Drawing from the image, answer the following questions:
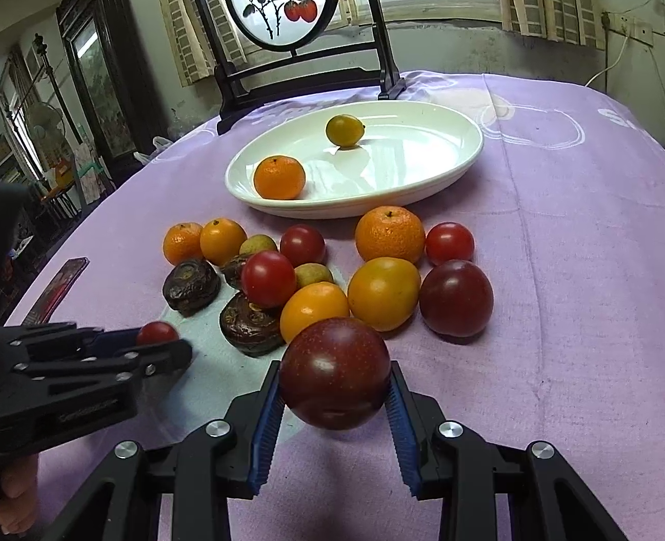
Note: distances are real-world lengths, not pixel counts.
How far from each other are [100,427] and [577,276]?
259 millimetres

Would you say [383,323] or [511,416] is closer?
[511,416]

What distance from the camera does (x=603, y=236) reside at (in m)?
0.168

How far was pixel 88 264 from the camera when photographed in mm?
332

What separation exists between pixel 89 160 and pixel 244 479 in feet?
6.875

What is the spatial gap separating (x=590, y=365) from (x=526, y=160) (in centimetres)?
21.6

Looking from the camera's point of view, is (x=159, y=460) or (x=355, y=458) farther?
(x=355, y=458)

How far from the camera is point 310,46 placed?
0.999 metres

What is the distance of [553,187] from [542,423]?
0.205m

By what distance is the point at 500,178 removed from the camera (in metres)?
0.243

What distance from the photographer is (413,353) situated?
0.151 meters

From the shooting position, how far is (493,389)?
12.6 centimetres

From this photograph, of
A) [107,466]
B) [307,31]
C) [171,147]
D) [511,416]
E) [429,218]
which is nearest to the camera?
[107,466]

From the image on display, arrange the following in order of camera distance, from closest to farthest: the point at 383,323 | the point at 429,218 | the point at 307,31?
1. the point at 383,323
2. the point at 429,218
3. the point at 307,31

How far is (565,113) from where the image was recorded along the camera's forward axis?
316 mm

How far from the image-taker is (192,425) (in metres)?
0.148

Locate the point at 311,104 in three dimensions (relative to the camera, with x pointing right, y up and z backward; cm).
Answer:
(-3.8, 31.0, -53.2)

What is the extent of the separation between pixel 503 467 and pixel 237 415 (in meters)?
0.075

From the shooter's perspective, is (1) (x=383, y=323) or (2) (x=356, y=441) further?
(1) (x=383, y=323)

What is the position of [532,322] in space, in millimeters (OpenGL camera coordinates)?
(108, -26, -144)

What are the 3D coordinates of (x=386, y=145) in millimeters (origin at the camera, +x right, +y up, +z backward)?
(58, 138, -325)

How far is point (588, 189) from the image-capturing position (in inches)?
8.09

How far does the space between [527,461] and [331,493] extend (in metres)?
0.087
